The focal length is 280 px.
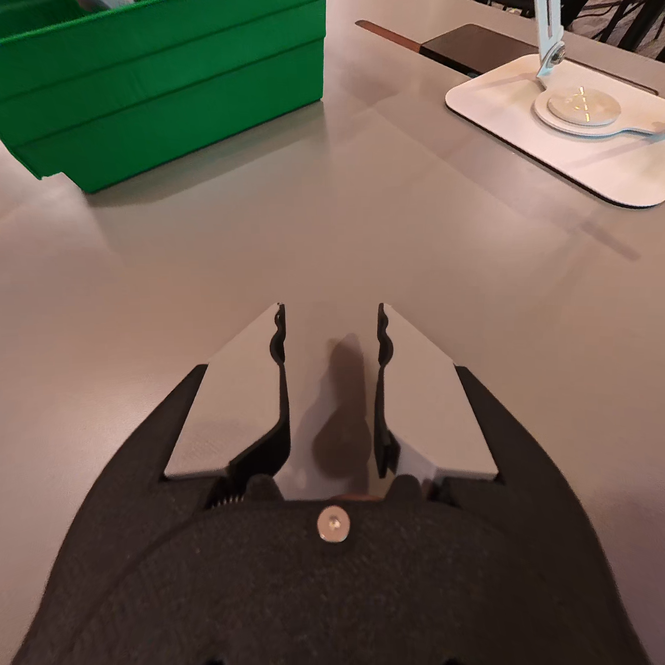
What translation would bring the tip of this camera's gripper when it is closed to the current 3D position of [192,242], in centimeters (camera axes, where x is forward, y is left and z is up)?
(7.6, 11.4, 5.9)

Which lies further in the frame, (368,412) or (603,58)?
(603,58)

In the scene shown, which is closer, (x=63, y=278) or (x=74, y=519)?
(x=74, y=519)

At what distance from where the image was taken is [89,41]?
0.189 meters

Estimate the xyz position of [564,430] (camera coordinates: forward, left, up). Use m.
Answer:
(0.153, -0.127, -0.054)

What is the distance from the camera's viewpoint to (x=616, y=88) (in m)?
0.291

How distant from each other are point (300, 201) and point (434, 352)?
0.659ft

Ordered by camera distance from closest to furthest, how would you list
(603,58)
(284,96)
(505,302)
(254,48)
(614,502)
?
(614,502) → (505,302) → (254,48) → (284,96) → (603,58)

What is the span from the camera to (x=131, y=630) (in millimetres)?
38

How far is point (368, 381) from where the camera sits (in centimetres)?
17.0

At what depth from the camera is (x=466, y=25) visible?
0.386 m

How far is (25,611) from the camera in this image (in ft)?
0.423

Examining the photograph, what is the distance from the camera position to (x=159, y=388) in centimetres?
17.4

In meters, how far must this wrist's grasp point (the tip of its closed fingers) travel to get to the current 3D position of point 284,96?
0.274

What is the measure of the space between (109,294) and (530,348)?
0.295 metres

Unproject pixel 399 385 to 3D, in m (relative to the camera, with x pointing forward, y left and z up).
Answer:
(0.085, -0.020, -0.016)

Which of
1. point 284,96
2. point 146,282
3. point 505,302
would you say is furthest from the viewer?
point 284,96

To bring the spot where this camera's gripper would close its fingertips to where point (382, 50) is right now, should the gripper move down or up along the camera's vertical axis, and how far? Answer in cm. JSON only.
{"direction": "up", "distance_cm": 35.6}

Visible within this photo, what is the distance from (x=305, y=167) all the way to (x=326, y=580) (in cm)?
29.7

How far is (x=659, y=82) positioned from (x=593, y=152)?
0.171 meters

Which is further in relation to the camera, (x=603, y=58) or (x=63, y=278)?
(x=603, y=58)

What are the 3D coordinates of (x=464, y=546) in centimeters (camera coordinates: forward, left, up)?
(4.7, -2.2, -3.6)

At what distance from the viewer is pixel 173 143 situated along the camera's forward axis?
267 millimetres

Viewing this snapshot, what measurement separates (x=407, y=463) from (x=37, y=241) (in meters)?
0.336

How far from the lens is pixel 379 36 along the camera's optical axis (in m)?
0.385

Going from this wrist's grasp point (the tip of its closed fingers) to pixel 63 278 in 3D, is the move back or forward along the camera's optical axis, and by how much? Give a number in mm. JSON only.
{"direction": "forward", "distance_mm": 65}
